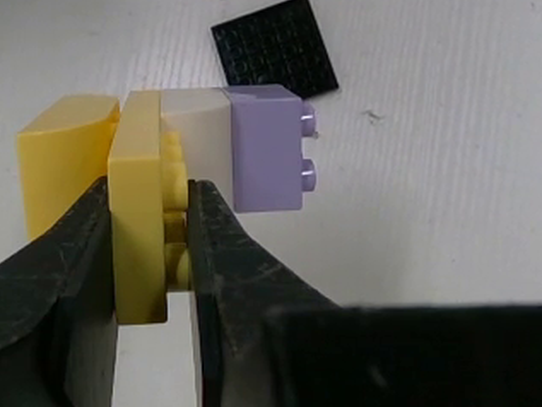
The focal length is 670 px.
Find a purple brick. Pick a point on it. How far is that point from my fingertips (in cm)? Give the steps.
Where the fingertips would meet: pixel (153, 193), depth ≈ 14.9 cm
Purple brick: pixel (271, 118), depth ≈ 18.0 cm
Ahead = object depth - fingertip depth = 18.0 - 14.9 = 3.1 cm
Right of the fingertips ≈ 3.0 cm
Down from the fingertips ≈ -1.7 cm
Straight-line distance = √(ahead² + right² + down²) = √(3.1² + 3.0² + (-1.7)²) = 4.6 cm
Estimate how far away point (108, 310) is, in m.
0.09
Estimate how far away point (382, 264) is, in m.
0.28
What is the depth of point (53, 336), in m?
0.07
